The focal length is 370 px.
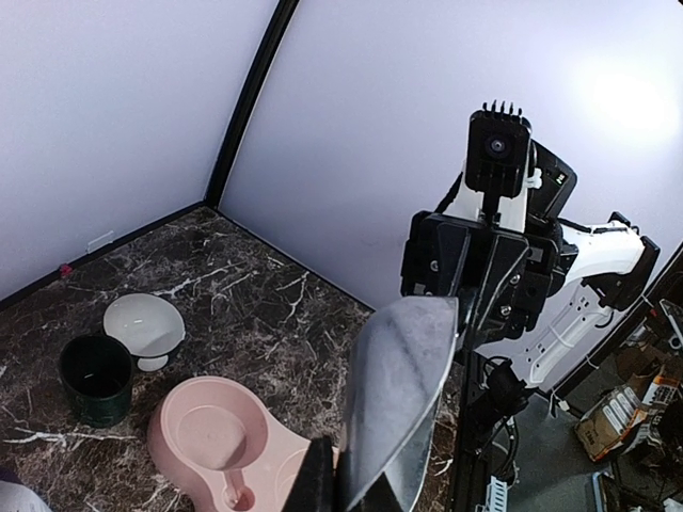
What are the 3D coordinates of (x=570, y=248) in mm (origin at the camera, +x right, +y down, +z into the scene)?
(242, -10, 321)

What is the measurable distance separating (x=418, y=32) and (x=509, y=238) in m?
0.596

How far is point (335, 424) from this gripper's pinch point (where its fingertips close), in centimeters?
46.5

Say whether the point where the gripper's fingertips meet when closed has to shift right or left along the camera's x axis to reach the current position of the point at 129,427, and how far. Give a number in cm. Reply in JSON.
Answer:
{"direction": "left", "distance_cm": 25.2}

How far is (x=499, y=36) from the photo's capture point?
1.836 feet

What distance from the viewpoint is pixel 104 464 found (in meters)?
0.314

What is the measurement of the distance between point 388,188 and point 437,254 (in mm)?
566

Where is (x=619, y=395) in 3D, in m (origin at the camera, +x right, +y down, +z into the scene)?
(0.695, 0.334, 0.656)

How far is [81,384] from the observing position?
0.355 metres

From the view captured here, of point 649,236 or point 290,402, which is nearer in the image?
point 290,402

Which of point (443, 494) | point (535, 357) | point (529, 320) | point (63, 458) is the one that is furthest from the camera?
point (535, 357)

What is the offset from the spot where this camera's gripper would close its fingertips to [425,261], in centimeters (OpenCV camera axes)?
(6.0, -5.1, 15.2)

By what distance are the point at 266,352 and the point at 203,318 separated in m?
0.117

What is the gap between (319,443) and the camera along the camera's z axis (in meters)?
0.085

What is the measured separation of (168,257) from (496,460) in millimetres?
723

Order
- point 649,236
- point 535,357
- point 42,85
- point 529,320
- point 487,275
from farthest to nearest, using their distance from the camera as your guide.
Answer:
point 649,236 > point 535,357 > point 42,85 > point 529,320 > point 487,275

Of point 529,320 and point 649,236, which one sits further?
point 649,236

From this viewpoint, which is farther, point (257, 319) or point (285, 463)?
point (257, 319)

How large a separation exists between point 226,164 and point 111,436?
2.183ft

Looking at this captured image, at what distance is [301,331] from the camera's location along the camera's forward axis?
648 mm

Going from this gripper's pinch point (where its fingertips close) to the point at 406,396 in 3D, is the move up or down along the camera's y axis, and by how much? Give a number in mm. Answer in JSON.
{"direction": "up", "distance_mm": 26}

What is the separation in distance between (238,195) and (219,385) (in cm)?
56.7

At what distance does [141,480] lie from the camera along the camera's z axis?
324 millimetres

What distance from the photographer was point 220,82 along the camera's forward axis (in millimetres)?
665

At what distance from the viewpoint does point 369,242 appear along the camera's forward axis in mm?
820

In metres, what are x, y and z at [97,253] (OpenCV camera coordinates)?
(-0.423, -0.008, 0.566)

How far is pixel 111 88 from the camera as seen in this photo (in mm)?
430
